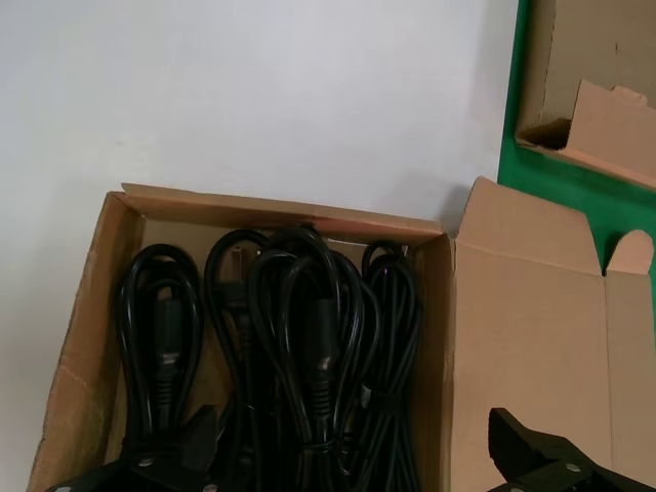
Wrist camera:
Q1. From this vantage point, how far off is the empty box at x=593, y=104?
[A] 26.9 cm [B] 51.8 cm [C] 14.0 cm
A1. [A] 26.9 cm

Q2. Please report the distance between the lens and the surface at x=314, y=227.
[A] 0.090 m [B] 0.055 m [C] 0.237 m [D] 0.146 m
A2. [C] 0.237 m

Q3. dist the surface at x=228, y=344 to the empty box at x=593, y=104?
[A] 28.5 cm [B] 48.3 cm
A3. [A] 28.5 cm

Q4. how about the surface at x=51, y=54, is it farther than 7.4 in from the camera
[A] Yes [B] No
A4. [A] Yes

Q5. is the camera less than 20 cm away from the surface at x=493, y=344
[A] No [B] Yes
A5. [A] No

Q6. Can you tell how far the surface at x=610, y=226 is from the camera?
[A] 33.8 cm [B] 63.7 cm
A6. [A] 33.8 cm

